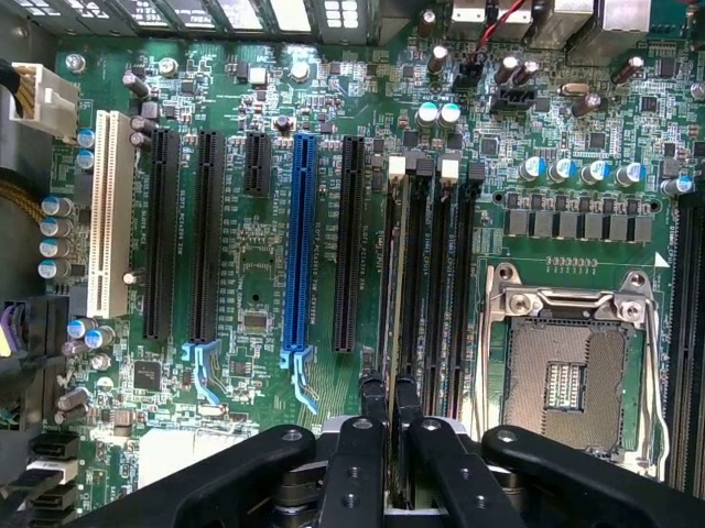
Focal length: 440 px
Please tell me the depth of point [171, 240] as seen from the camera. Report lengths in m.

0.189 m

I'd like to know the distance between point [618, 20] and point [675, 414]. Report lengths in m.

0.160 m

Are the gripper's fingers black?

Yes, they are black.

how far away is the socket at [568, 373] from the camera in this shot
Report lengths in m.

0.184 m

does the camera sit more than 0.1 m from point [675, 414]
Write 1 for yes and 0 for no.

1

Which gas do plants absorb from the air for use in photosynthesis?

Plants absorb carbon dioxide for use in photosynthesis.

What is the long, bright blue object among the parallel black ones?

An expansion card slot

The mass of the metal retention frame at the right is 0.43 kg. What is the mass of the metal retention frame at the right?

0.43 kg

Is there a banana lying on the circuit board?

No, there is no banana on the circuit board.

